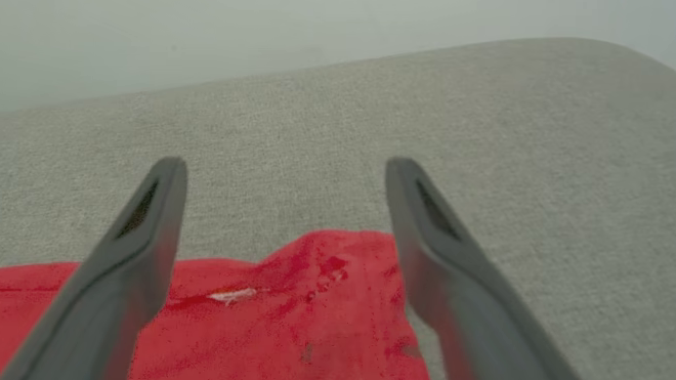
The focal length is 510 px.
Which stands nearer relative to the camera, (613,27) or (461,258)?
(461,258)

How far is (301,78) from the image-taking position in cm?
40.4

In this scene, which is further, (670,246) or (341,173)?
(341,173)

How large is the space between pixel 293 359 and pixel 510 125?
0.205 metres

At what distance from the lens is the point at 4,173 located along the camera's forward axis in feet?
1.001

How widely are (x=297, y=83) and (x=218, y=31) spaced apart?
21.1 cm

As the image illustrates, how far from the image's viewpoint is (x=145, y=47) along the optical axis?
55.1 cm

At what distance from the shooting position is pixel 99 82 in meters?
0.567

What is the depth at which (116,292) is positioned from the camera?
74 mm

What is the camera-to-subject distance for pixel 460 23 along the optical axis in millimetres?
592

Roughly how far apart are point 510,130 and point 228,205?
0.576ft

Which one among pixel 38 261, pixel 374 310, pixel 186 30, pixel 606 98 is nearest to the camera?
pixel 374 310

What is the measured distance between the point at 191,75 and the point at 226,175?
0.339 meters

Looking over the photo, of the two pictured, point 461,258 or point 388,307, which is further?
point 388,307

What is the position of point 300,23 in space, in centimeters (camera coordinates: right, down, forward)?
(-4.3, -19.2, 56.2)

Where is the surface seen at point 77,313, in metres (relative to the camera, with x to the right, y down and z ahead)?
(-0.037, 0.018, 0.069)

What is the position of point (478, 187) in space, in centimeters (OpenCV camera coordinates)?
(7.3, -0.2, 27.4)

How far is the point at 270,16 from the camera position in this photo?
0.552m

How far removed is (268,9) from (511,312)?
528mm

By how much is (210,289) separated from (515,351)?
158 millimetres

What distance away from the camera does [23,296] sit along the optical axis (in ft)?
0.726

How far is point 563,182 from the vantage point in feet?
0.906

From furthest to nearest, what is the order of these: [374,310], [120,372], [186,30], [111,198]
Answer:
[186,30], [111,198], [374,310], [120,372]
